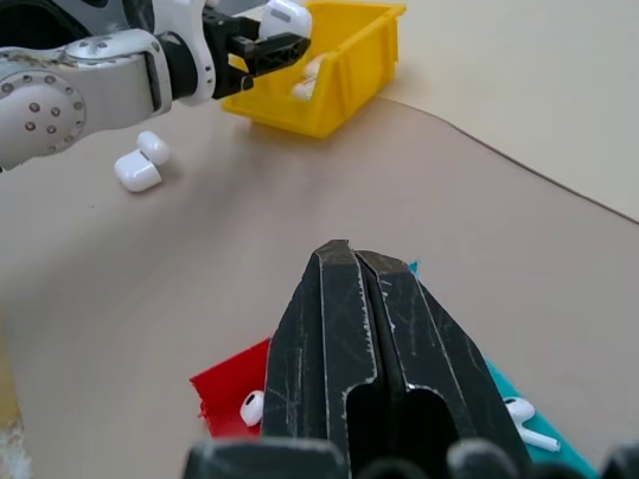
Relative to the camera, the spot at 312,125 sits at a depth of 40.6 cm.
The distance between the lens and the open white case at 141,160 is 41.8 cm.
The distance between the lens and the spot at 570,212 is 32.0 cm.
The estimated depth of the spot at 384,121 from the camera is 43.9 cm.
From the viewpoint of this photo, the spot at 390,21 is 45.2 cm away.
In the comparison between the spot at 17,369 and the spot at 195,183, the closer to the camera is the spot at 17,369.
